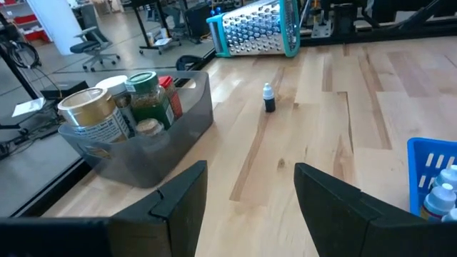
Suppose the lens faces north horizontally: is the white cap @ <111, 83> more to the east or west of the image centre?
Answer: west
Suppose the planner mirrors the frame horizontally. Which side, left or right, holds the grey bin @ <140, 160>?
Answer: right
Would it be false to say the white cap @ <111, 83> is to the left of the small bottle @ <268, 95> from the camera's view?
Answer: no
